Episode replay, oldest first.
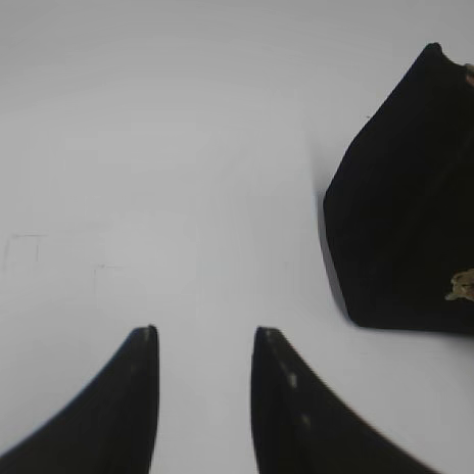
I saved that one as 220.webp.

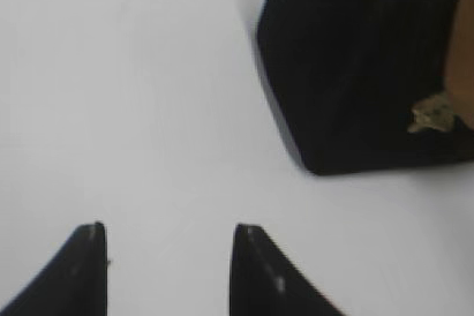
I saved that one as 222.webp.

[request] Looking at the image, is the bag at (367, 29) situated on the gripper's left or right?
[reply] In this image, the bag at (367, 29) sits on the gripper's right.
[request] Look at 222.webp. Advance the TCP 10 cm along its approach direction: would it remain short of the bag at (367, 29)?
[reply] yes
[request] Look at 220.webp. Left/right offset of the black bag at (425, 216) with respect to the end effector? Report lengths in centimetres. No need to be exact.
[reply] With respect to the gripper tips, the lateral displacement of the black bag at (425, 216) is 16 cm to the right.
